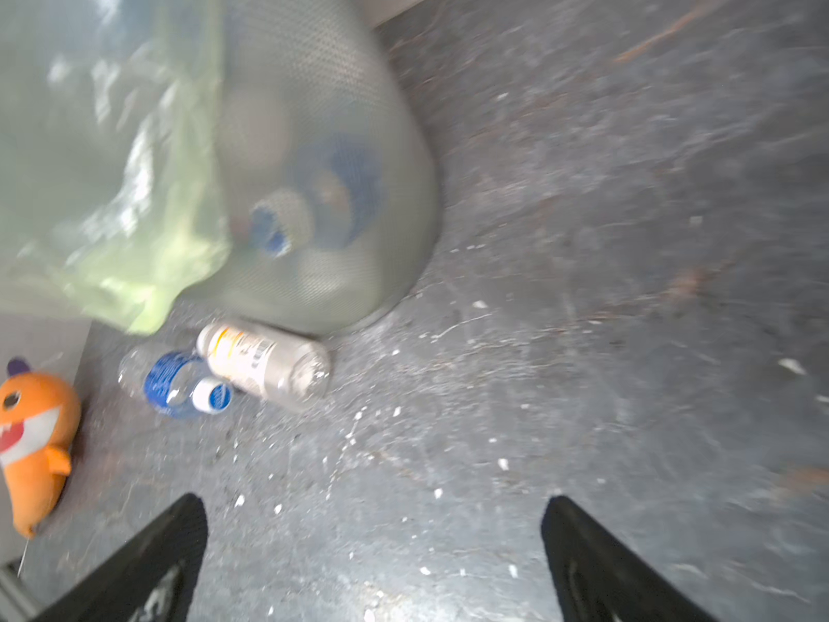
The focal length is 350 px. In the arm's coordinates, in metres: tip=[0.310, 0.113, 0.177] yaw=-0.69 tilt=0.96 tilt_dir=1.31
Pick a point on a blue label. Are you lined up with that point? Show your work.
Blue label: at (157, 387)
Spot straight below the gripper: (501, 475)
Gap right in the picture ≈ -0.312 m
Gap up in the picture ≈ 0.075 m
Picture right, in the arm's axes = (cos(yaw), sin(yaw)) = (cos(-0.69), sin(-0.69)) = (0.771, -0.637)
Picture up, in the arm's axes = (-sin(yaw), cos(yaw)) = (0.637, 0.771)
Move = gap right * picture right + gap up * picture up = -0.312 * (0.771, -0.637) + 0.075 * (0.637, 0.771) = (-0.193, 0.257) m
Goal = tip + move = (0.310, 0.113) + (-0.193, 0.257) = (0.117, 0.370) m
Length of the move = sqrt((-0.193)^2 + 0.257^2) = 0.321 m
Lined up (within 0.02 m)? 0.321 >= 0.02, so no
